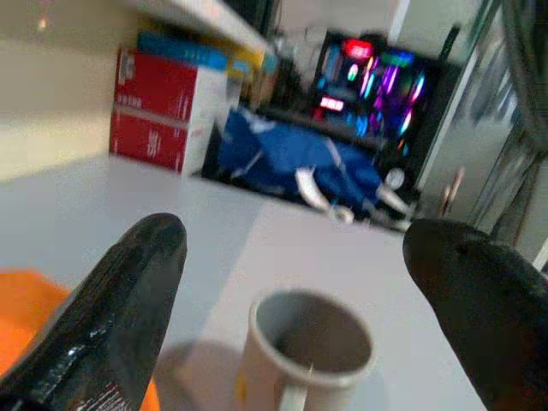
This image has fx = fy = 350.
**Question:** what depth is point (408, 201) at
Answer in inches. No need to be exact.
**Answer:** From where the picture was taken, point (408, 201) is about 32 inches away.

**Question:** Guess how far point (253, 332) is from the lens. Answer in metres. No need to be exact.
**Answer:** The distance between the lens and point (253, 332) is 0.20 metres.

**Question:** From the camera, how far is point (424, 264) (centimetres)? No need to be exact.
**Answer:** Point (424, 264) appears at a camera distance of 9 centimetres.

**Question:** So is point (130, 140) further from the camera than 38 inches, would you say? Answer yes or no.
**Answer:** no

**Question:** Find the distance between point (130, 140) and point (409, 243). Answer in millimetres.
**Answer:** The distance from point (130, 140) to point (409, 243) is 657 millimetres.

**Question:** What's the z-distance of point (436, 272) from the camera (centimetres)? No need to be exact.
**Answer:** From where the picture was taken, point (436, 272) is about 9 centimetres away.

